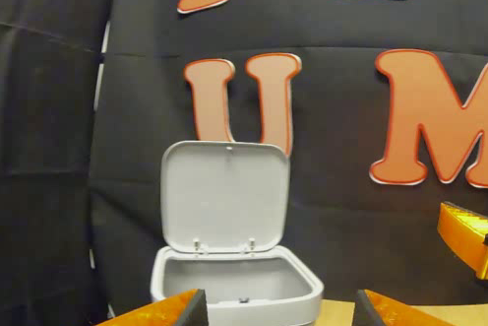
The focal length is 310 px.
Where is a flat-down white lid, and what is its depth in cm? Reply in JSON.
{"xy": [224, 176], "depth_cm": 50.4}
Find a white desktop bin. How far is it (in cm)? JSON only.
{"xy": [224, 255], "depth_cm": 51.5}
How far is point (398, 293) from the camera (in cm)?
69.3
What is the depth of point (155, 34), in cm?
85.4
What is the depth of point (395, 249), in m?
0.686
